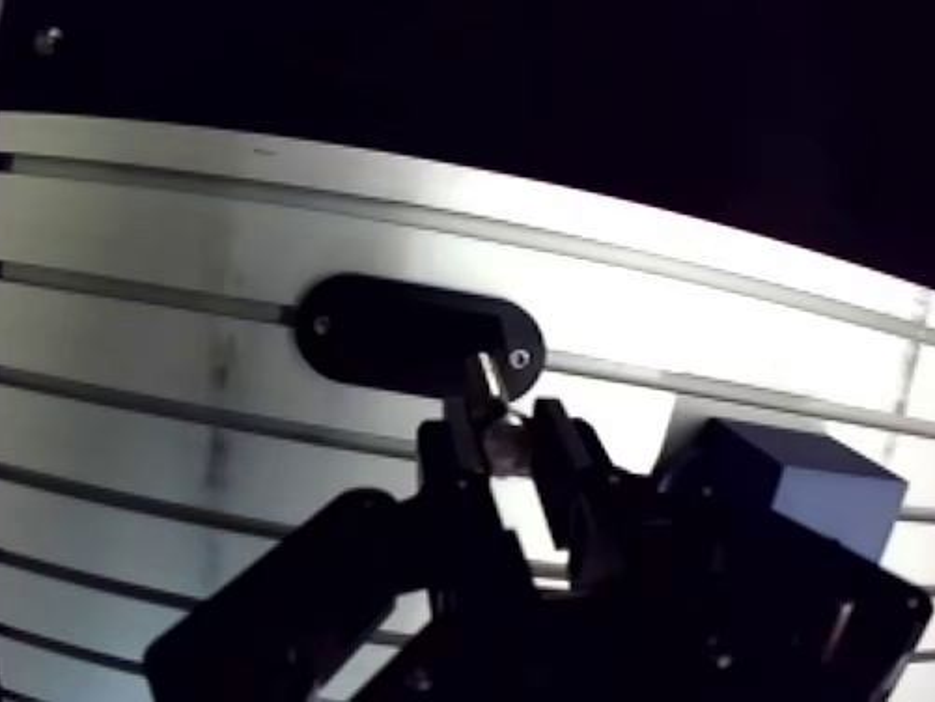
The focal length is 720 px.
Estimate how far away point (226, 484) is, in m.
0.32
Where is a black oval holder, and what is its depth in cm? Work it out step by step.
Location: (392, 333)
Edge pixels: (407, 392), (425, 283)
Apparent size = √((425 - 407)² + (392 - 283)²) = 110 px
Actual size ≈ 4.5 cm
Distance = focal length · actual size / apparent size = 720 · 4.5 / 110 = 29.5 cm
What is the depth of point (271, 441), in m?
0.31
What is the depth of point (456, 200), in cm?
28.9
